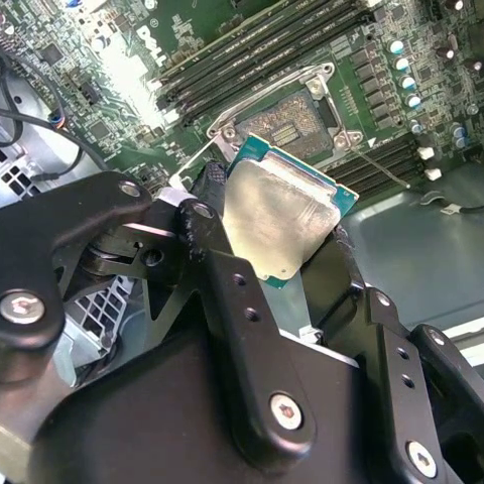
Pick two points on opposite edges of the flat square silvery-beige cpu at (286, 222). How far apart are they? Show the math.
Physical size: about 3.9 cm
Endpoints: (225, 187), (321, 243)
Size in pixels = sqrt((321 - 225)^2 + (243 - 187)^2) = 111 px
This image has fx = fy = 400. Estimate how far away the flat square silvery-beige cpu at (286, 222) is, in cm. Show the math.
Distance from the camera = focal length * physical size / size in pixels = 400 * 3.9 / 111 = 14.1 cm
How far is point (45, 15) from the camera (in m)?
0.26
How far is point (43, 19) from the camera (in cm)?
26.1
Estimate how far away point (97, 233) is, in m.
0.09
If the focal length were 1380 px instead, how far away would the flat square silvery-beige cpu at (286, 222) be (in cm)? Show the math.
Distance from the camera = focal length * physical size / size in pixels = 1380 * 3.9 / 111 = 48.5 cm
